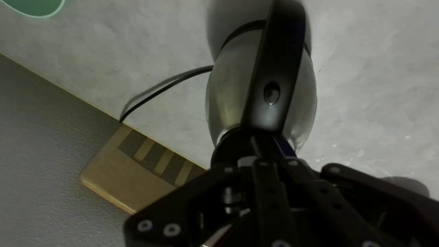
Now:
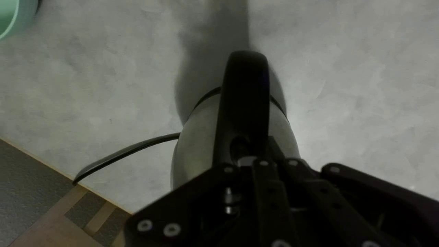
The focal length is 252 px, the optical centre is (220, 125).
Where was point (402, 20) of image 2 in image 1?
out of view
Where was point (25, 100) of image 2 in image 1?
[76, 56]
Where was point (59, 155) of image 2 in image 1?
[108, 101]
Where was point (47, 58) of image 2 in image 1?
[90, 20]
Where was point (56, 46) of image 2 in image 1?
[97, 9]
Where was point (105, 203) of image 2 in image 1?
[146, 138]
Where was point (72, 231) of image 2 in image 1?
[125, 159]
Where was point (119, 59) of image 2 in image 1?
[152, 22]
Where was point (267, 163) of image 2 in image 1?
on the gripper
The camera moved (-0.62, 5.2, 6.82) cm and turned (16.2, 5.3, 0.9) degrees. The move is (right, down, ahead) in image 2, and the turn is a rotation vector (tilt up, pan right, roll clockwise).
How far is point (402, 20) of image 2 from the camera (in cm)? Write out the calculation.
Same point in image 1: out of view, so can't triangulate
Depth ≈ 33.5 cm
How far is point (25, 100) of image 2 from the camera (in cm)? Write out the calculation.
Same point in image 1: (76, 56)
Lens distortion: small
Without the rotation = (76, 56) rotated by (-16.2, -5.3, -0.9) degrees = (49, 130)
Shift in y = 130 - 100 = 30 px
Pixels from centre = 130 - 125 = 5 px
Depth = (focal length * move down - pixels from centre * move ahead) / shift = (252 * 5.2 - 5 * 6.82) / 30 = (1310.4 - 34.1) / 30 = 1276.3 / 30 = 42.5 cm
